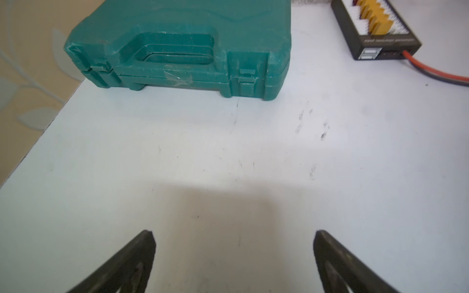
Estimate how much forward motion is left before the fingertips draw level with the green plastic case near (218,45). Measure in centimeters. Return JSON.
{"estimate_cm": 11.4}
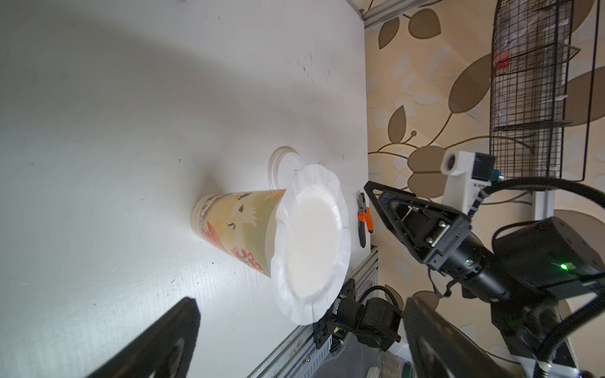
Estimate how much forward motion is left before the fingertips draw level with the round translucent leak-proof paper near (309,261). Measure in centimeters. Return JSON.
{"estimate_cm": 6.3}
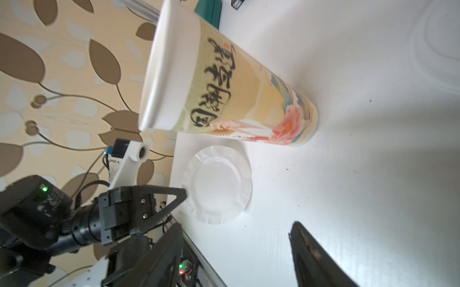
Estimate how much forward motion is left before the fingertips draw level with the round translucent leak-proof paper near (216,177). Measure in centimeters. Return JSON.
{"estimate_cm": 20.1}
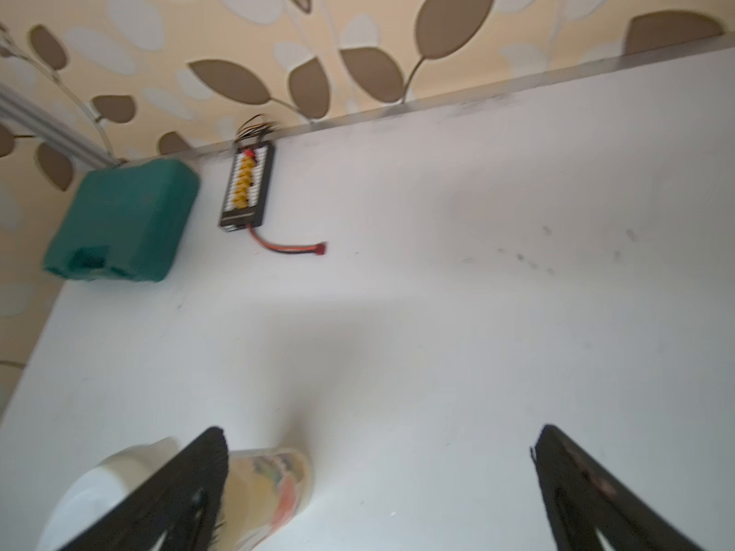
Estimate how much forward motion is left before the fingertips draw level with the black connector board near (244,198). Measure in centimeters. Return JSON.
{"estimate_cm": 40.2}
